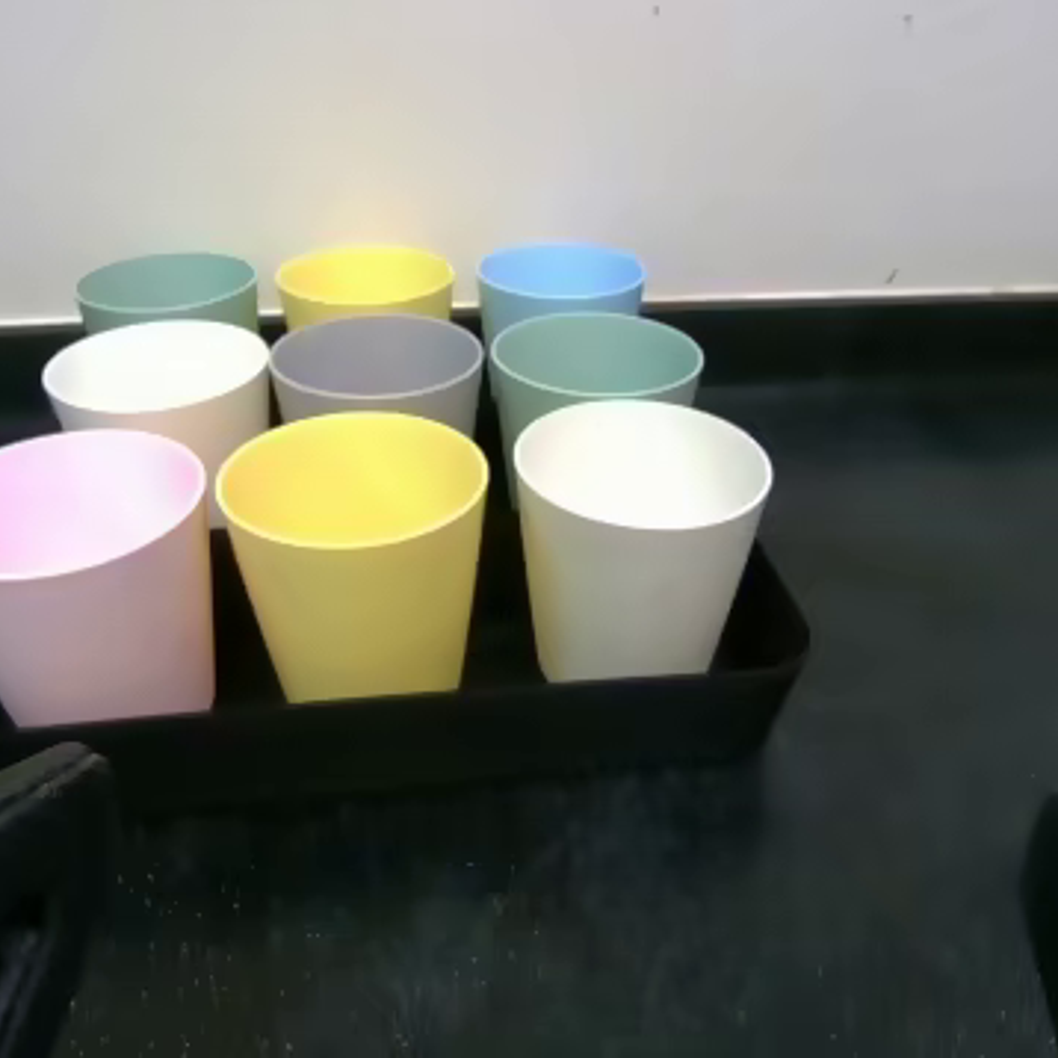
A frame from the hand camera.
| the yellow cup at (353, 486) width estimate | 0.07 meters |
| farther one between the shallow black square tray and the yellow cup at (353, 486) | The yellow cup |
